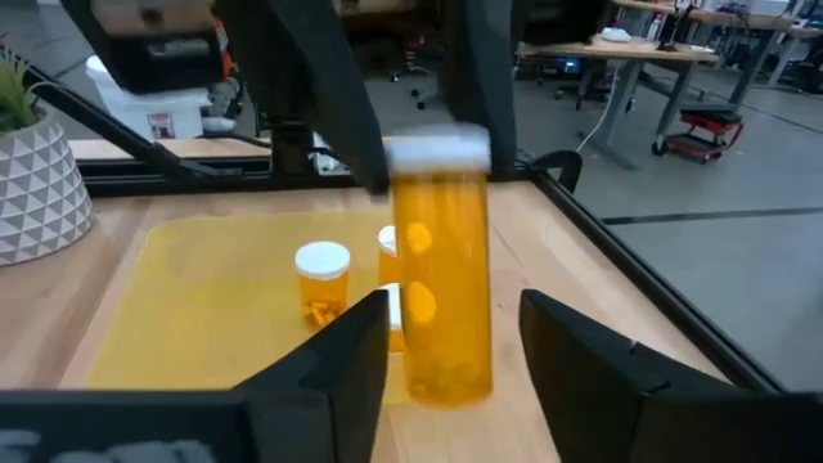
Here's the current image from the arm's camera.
Prompt: gripper aperture needed for the white-capped amber plastic bottle at 439,153?
Response: Approx. 2.0 cm

Prompt: Need to know how long the white-capped amber plastic bottle at 439,153 is before moving on.
Response: Approx. 6.5 cm

Prompt: Is the yellow tray at 207,323 or is the white-capped amber plastic bottle at 439,153 the farther one from the camera?
Response: The yellow tray

